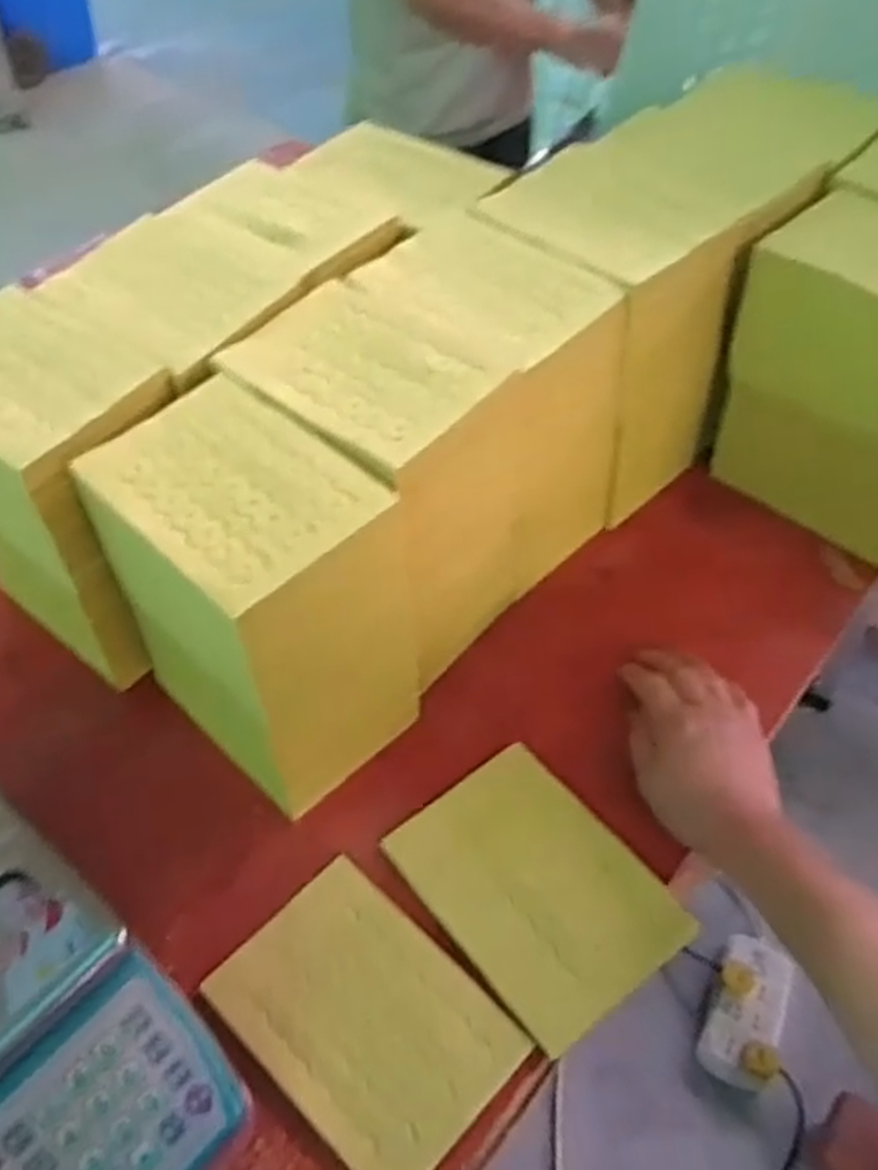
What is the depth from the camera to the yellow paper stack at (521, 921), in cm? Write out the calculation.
Opposite edges: (454, 786), (632, 995)
True span parallel to the image plane ≈ 17.3 cm
Apparent span = sqrt((632 - 454)^2 + (995 - 786)^2) = 275 px
Focal length ≈ 920 px
Depth = focal length * true span / apparent span = 920 * 17.3 / 275 = 57.9 cm
